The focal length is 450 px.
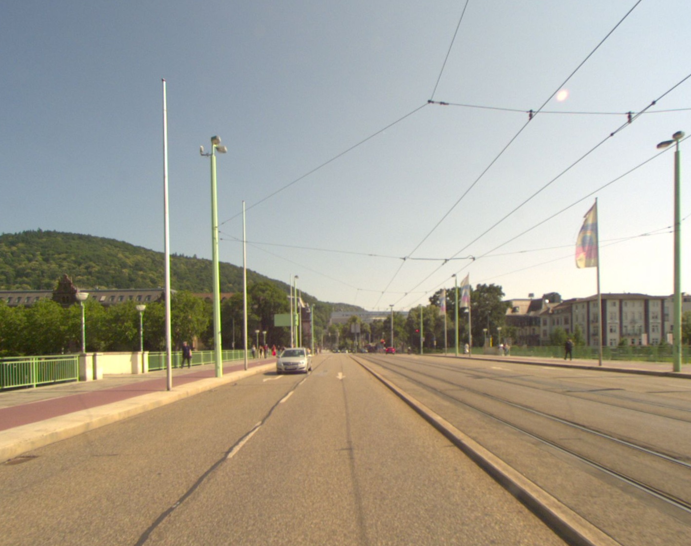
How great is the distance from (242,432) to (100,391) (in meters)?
8.89

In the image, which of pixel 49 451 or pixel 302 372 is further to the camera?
pixel 302 372

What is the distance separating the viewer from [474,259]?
20.7m

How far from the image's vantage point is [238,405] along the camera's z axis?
40.5 feet

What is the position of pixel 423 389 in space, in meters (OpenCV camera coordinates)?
(2.55, 3.91, 14.51)

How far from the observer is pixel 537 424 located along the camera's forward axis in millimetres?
8284

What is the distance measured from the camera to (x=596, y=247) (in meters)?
27.2

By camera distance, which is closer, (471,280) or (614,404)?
(614,404)

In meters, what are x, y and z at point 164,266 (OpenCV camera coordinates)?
(-5.77, -0.13, 14.31)

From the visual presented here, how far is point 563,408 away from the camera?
1015 cm

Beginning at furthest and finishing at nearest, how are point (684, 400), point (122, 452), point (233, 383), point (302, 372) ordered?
point (302, 372) > point (233, 383) > point (684, 400) > point (122, 452)

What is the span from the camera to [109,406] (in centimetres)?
1101

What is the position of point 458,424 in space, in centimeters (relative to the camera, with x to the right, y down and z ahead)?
(215, 292, 831)

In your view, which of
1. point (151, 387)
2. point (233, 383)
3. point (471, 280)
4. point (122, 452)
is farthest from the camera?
point (471, 280)

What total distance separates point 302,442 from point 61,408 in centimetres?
722

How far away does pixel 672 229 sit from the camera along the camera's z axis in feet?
69.9

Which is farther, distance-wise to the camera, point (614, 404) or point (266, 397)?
point (266, 397)

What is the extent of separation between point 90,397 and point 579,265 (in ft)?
85.1

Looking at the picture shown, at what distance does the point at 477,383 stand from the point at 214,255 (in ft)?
41.2

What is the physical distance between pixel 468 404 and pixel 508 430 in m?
3.39

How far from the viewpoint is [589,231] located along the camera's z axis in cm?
2740

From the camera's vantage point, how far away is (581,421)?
8.41 metres

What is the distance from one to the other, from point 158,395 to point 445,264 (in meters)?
13.2
